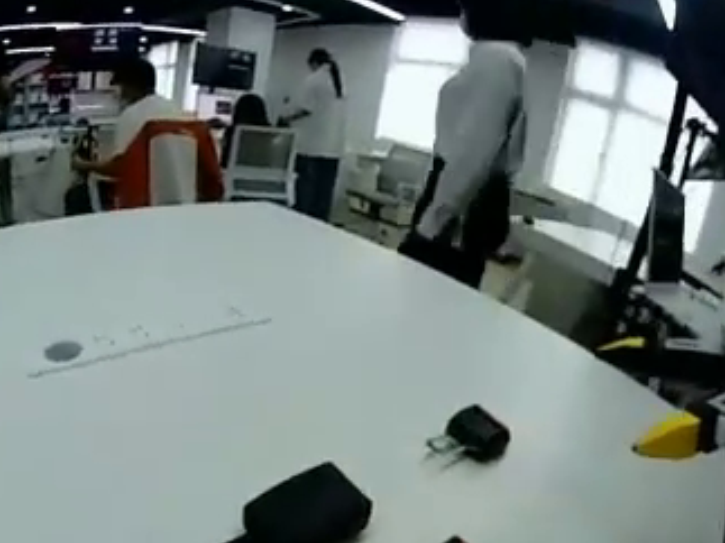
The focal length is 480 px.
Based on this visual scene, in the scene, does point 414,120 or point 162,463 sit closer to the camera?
point 162,463

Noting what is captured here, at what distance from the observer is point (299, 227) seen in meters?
1.051

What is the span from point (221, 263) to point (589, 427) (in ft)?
1.904

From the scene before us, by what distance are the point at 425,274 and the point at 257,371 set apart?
517mm

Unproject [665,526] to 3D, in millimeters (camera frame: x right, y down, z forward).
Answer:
(321, 222, 361)

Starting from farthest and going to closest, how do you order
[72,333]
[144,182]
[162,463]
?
[144,182], [72,333], [162,463]

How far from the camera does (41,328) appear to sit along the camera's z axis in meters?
0.441

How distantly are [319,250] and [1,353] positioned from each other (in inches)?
24.12

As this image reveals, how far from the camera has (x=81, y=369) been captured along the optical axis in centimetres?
39.0

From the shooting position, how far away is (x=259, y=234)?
3.114 ft

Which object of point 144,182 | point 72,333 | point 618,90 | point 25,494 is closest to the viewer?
point 25,494

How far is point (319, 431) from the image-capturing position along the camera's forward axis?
0.385 m

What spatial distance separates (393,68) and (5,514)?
18.745 ft

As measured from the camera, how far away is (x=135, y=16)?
5431 millimetres

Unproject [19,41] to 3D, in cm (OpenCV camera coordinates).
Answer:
(-380.6, -314.9, 421.9)

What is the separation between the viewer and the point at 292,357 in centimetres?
49.8

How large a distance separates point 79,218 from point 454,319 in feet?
2.540

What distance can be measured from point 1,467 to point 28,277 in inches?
16.17

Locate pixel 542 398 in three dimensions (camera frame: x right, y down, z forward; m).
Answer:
(0.225, 0.142, 0.544)

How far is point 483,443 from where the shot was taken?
1.274 ft

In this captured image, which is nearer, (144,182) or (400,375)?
(400,375)

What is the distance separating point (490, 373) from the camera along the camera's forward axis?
575 mm
